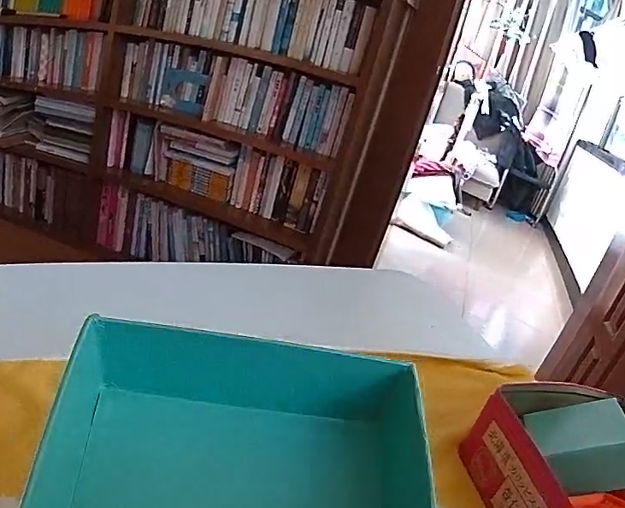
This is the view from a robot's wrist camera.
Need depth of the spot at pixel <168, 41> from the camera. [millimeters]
1540 millimeters or so.
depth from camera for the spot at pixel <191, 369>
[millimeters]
I'd estimate 134 millimeters.
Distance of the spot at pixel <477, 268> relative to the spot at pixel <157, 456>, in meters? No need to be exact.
It's about 3.04 meters.
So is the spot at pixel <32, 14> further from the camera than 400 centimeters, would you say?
No.
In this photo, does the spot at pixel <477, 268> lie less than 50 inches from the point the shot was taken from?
No.
